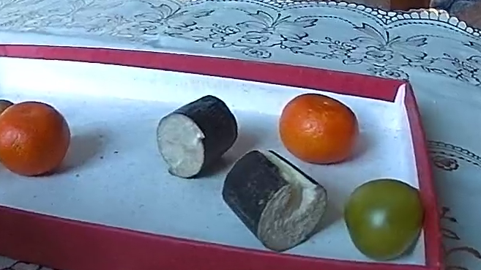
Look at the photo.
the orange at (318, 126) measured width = 4.3 centimeters.
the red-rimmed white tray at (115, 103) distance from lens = 37.5 centimeters.
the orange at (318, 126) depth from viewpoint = 28.2 centimeters.
